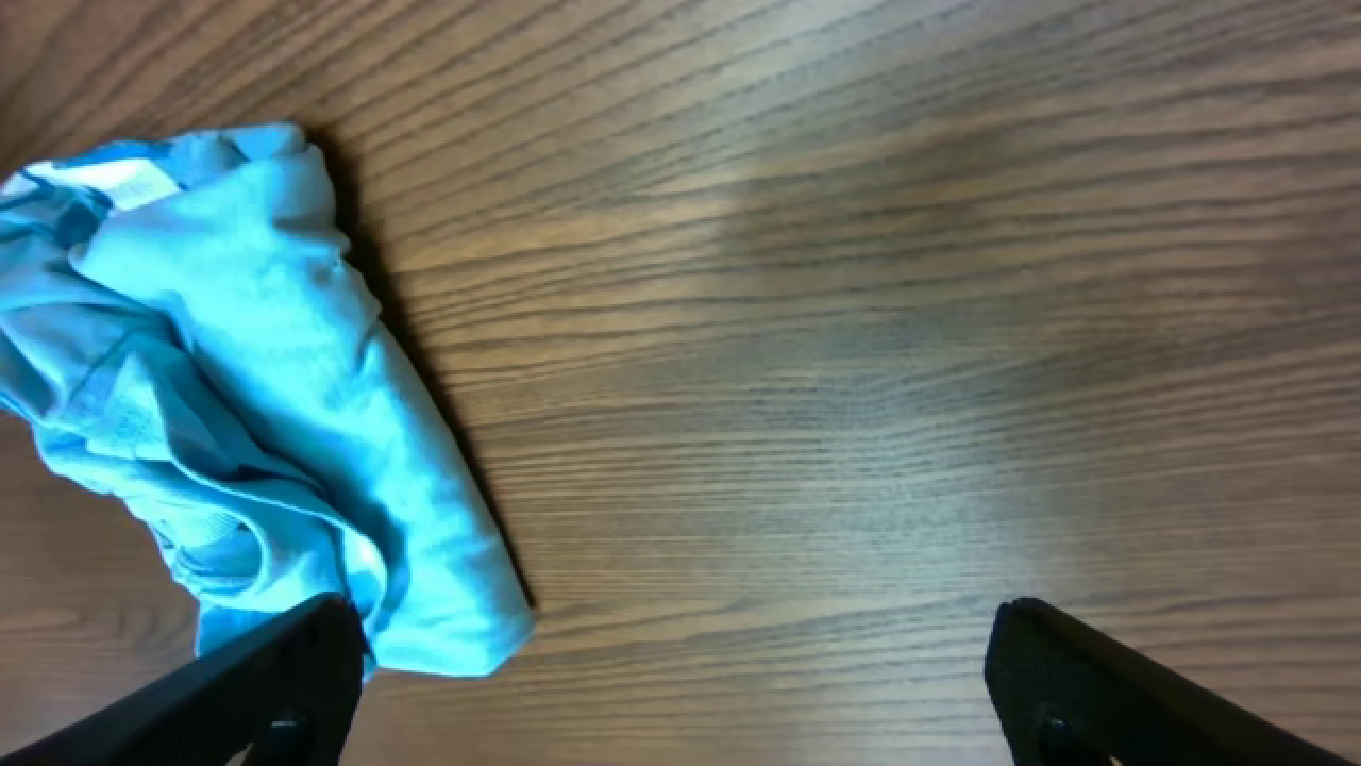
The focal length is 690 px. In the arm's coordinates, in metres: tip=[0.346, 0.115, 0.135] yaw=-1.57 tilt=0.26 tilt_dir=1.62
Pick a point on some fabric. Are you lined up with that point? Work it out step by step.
Fabric: at (209, 381)
Spot straight below the gripper: (792, 305)
Error right in the picture: about -0.197 m
Error up in the picture: about -0.032 m
Picture right, in the arm's axes = (cos(yaw), sin(yaw)) = (cos(-1.57), sin(-1.57)) = (0.001, -1.000)
Picture up, in the arm's axes = (-sin(yaw), cos(yaw)) = (1.000, 0.001)
Move = error right * picture right + error up * picture up = -0.197 * (0.001, -1.000) + (-0.032) * (1.000, 0.001) = (-0.032, 0.197) m
Target = tip + move = (0.346, 0.115) + (-0.032, 0.197) = (0.314, 0.312) m
Length of the move = sqrt((-0.032)^2 + 0.197^2) = 0.200 m
Lined up (within 0.02 m)? 0.200 >= 0.02, so no
